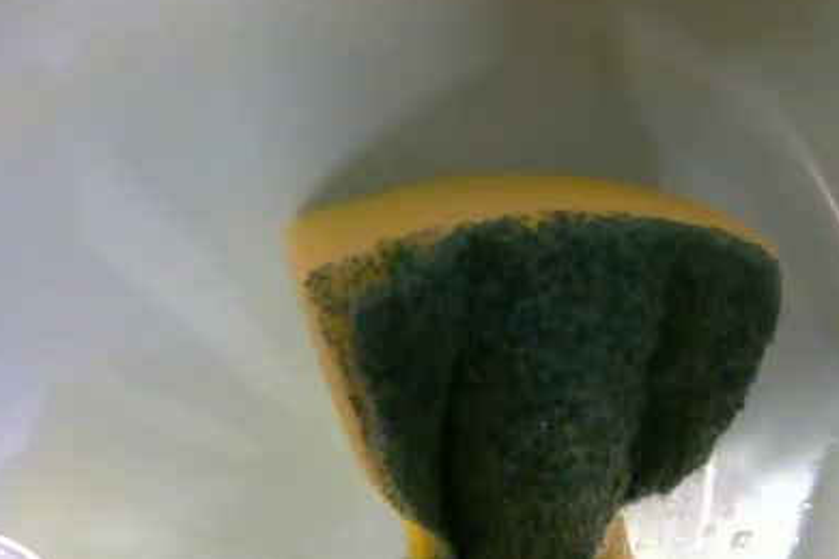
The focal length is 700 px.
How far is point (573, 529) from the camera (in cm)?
7.4
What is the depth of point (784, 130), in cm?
10.3
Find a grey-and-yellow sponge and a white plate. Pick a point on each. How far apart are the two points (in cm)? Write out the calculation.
Grey-and-yellow sponge: at (543, 314), depth ~ 6.9 cm
White plate: at (84, 123), depth ~ 7.8 cm
Offset in the image plane ~ 5.6 cm
Depth offset = 7.8 - 6.9 = 0.9 cm
Distance = sqrt(offset in the image plane**2 + depth offset**2) = sqrt(5.6**2 + 0.9**2) = 5.7 cm
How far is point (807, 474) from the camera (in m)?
0.13
